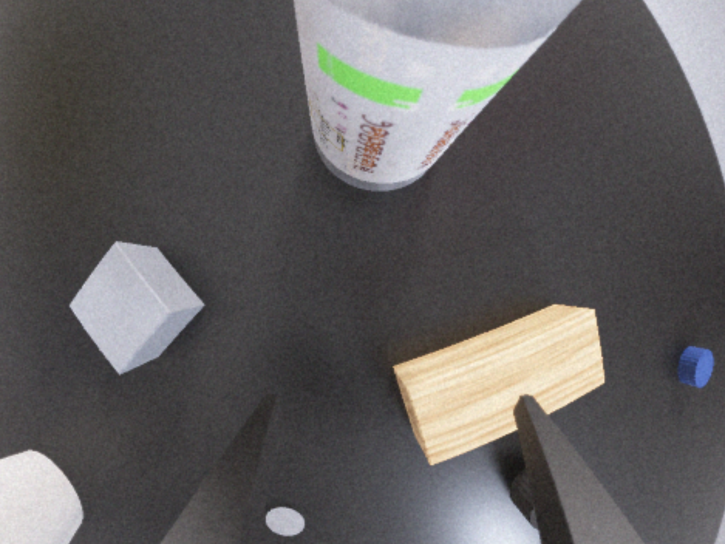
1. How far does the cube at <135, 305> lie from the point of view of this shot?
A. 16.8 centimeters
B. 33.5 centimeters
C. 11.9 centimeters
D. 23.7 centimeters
C
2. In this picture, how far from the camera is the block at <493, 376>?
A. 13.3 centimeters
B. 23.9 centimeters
A
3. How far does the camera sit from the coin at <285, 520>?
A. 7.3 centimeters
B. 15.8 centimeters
B
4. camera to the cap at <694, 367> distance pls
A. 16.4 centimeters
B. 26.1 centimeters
A
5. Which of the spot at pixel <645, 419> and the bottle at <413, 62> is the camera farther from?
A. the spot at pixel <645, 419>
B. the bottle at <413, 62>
A
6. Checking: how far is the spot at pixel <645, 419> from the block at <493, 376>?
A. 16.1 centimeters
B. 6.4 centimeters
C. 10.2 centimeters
A
